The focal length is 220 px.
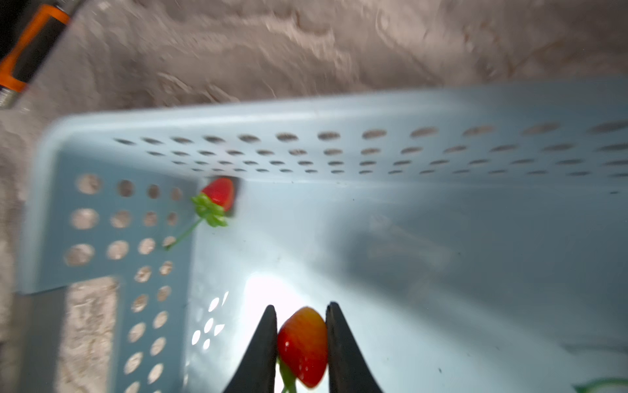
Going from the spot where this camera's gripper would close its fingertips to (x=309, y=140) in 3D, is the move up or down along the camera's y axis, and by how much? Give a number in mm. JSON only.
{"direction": "up", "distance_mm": 70}

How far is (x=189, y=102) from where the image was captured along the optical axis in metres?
0.18

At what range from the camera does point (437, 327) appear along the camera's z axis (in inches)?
4.84

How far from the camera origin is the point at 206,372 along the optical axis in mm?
150

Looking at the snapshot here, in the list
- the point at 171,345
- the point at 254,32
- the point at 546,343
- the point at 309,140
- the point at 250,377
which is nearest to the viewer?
the point at 250,377

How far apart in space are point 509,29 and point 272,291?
21.1cm

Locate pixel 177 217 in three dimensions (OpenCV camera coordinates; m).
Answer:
(-0.084, 0.015, 0.144)

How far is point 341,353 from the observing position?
6.7 centimetres

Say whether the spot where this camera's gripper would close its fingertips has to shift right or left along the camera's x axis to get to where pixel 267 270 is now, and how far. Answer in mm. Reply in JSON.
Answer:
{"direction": "left", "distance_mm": 27}

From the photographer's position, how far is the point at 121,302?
0.395 ft

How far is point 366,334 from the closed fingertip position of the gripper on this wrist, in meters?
0.06

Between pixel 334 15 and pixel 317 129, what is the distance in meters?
0.13

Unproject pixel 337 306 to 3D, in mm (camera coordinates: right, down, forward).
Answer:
(13, 43, 91)

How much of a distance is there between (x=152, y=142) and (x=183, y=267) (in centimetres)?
9.1

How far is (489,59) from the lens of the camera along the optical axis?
13.3 cm

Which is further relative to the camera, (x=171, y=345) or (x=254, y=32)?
(x=254, y=32)

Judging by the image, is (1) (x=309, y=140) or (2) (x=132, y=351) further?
(2) (x=132, y=351)

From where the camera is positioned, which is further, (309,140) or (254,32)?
(254,32)

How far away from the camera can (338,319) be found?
0.269 ft

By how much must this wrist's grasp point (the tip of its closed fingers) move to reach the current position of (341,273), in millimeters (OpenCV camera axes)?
(21, -4, 42)

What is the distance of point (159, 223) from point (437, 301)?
0.17 metres

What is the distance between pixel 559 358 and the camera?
11.0 centimetres

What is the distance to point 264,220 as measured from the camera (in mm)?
152

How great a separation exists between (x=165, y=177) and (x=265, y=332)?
0.348ft

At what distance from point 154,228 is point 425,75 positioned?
189 mm

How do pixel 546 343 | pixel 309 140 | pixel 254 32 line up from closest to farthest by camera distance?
pixel 309 140
pixel 546 343
pixel 254 32

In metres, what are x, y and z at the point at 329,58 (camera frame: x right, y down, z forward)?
(0.016, -0.088, 0.154)
